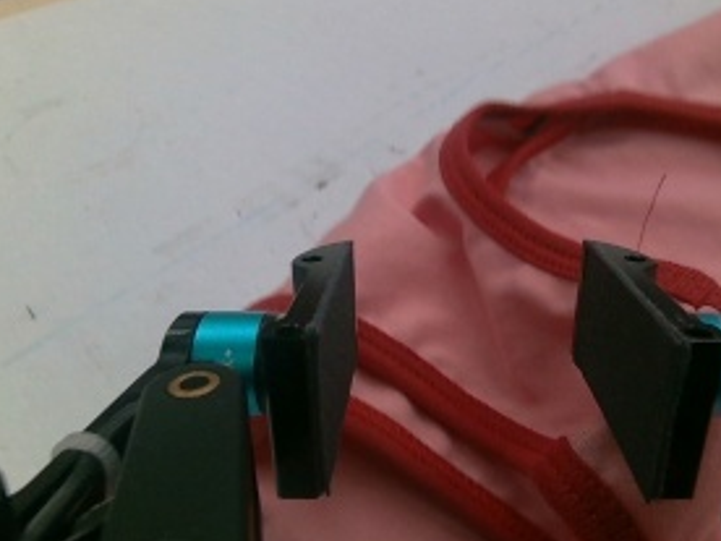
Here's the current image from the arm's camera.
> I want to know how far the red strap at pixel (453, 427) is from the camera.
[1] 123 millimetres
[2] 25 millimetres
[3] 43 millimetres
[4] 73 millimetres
1
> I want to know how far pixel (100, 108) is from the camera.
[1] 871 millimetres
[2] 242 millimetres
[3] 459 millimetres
2
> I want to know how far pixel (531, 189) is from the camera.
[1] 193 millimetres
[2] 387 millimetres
1
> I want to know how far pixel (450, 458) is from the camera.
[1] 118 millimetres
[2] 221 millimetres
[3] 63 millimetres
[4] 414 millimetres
1
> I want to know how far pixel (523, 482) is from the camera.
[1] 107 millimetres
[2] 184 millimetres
1
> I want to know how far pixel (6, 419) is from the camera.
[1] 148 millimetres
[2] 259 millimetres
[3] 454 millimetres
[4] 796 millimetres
1
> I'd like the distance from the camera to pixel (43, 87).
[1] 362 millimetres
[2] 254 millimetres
2
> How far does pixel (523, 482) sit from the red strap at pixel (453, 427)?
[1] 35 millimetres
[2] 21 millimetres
2
